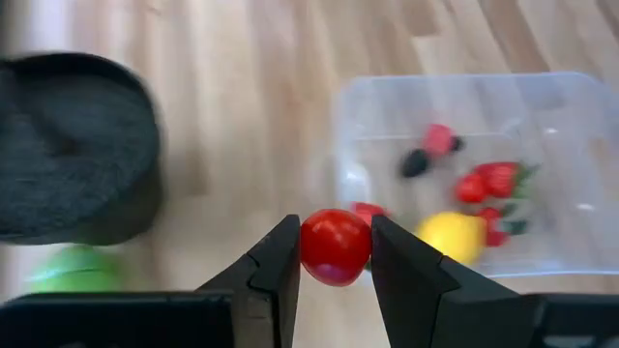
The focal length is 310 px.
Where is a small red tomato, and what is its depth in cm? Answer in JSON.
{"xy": [335, 246], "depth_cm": 9.6}
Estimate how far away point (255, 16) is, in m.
0.313
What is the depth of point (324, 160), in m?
0.272
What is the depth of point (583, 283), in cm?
25.3
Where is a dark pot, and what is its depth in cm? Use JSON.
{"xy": [73, 145], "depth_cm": 18.4}
